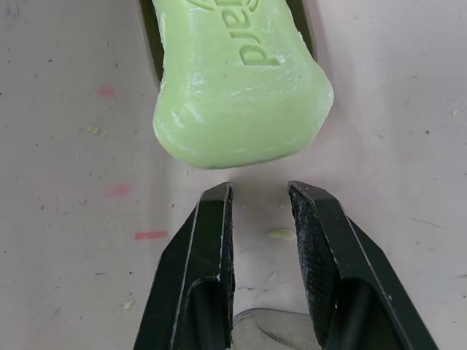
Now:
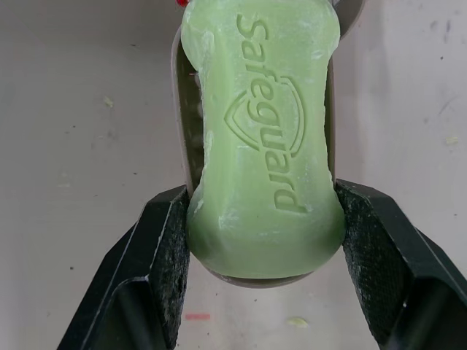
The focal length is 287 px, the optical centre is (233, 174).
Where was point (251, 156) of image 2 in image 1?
moved
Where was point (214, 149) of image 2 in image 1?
moved
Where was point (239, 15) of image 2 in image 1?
out of view
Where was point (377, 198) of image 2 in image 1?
on the gripper
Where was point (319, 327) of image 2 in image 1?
hidden
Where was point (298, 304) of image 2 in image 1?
[281, 211]
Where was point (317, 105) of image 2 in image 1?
out of view
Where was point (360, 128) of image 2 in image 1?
out of view
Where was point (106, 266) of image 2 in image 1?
on the gripper
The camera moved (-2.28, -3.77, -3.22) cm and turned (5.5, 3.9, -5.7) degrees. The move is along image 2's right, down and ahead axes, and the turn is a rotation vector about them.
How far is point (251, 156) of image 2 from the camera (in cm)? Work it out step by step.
In image 1: it moved, so can't triangulate
Depth by eye ≈ 7.9 cm
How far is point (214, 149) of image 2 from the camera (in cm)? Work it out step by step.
In image 1: it moved, so can't triangulate
Depth by eye ≈ 8.3 cm
